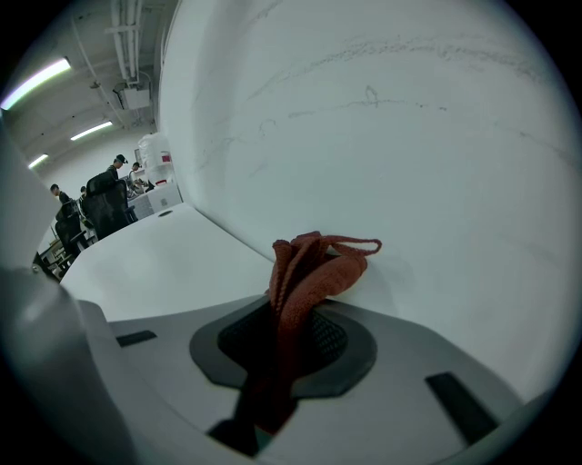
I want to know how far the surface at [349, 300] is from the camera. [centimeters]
Looks like 12.6 cm.

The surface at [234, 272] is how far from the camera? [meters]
Maybe 0.181 m.

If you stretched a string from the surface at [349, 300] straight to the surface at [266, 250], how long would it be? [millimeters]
About 130 mm.

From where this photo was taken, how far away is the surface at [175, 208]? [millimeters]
518 mm.

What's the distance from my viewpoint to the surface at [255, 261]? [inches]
Its depth is about 8.0 in.

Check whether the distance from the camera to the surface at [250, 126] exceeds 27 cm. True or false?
False.

